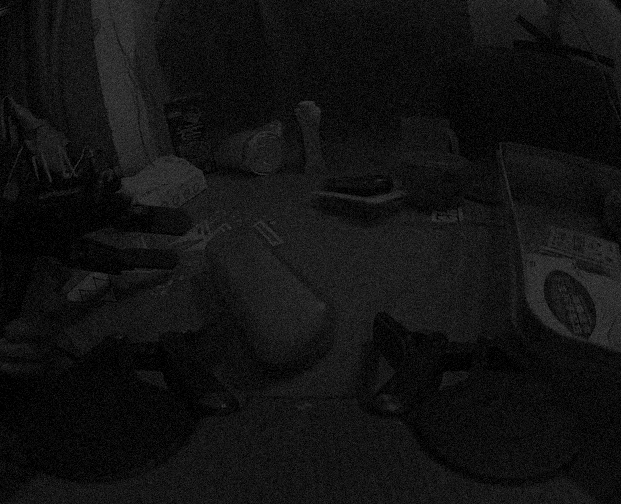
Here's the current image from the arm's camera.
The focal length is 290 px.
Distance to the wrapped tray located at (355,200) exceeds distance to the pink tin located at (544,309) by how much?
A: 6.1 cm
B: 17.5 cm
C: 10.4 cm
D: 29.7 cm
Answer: B
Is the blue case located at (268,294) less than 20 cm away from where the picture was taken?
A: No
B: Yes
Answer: B
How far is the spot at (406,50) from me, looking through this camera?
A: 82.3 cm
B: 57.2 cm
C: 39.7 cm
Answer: C
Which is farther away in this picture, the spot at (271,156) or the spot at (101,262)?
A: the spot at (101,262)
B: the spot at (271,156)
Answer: B
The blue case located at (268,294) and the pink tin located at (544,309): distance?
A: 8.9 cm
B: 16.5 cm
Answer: B
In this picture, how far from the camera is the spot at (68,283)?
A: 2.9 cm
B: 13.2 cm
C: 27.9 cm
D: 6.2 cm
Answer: C
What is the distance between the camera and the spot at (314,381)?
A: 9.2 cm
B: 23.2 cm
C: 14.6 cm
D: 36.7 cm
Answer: C
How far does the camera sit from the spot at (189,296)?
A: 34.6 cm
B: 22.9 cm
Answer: B
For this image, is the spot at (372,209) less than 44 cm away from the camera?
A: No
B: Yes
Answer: B
